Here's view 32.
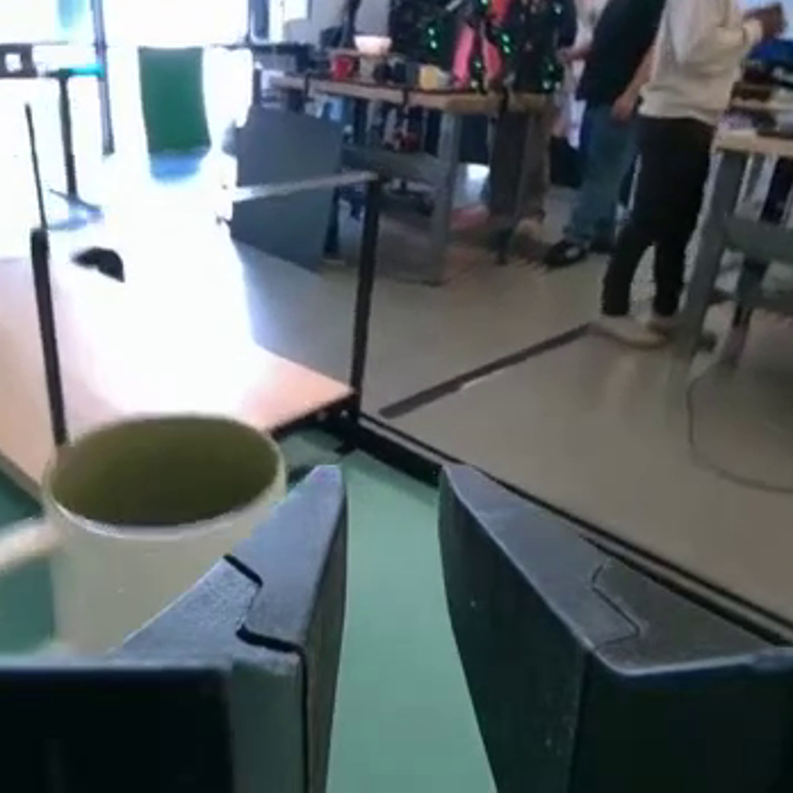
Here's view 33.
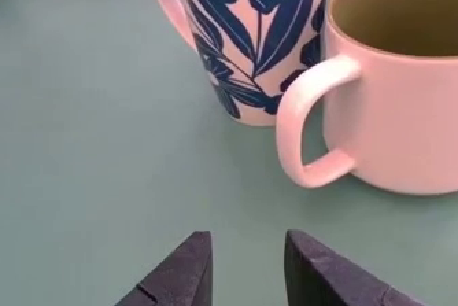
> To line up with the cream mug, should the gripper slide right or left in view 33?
right
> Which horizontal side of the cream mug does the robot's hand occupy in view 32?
right
